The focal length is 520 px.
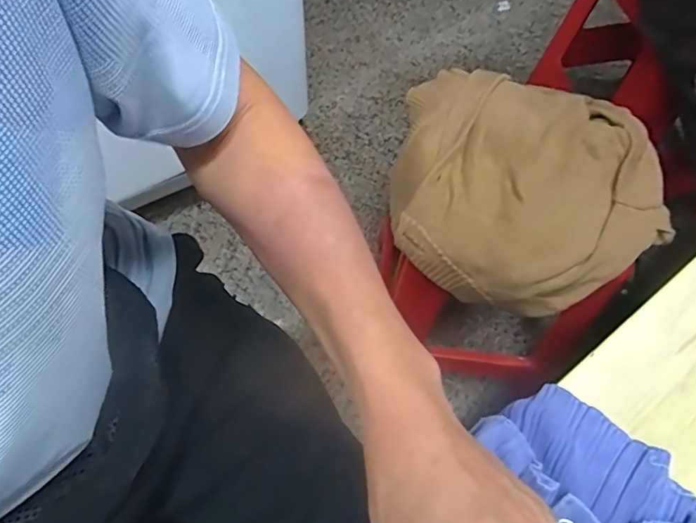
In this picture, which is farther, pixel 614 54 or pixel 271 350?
pixel 614 54

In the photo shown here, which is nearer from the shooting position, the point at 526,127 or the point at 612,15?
the point at 526,127

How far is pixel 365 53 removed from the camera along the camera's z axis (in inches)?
57.78

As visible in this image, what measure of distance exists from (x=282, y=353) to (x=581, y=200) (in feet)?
1.351

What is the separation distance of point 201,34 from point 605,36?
1175 mm

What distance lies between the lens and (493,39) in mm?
1493

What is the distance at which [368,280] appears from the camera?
0.306m

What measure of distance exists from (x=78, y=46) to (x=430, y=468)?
9.73 inches

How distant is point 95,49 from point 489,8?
1.567m

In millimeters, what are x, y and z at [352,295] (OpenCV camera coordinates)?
(3, 19, 293)

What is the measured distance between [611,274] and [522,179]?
155mm

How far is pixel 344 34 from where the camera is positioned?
4.900 ft

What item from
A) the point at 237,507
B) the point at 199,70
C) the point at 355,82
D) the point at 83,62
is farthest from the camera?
the point at 355,82

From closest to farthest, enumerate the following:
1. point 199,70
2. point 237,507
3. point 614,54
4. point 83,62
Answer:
point 83,62
point 199,70
point 237,507
point 614,54

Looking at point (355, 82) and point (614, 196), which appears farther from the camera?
point (355, 82)

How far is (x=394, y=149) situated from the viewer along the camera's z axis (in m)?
1.317

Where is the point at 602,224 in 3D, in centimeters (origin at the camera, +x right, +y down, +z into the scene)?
(30.3, -4.4, 62.7)

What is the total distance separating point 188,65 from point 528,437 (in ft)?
0.923

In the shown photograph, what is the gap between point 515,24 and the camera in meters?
1.519

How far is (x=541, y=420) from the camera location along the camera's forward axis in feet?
1.019

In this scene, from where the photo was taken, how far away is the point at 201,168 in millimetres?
340

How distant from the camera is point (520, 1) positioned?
1.579m

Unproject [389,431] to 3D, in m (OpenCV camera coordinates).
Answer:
(0.021, 0.086, 0.264)
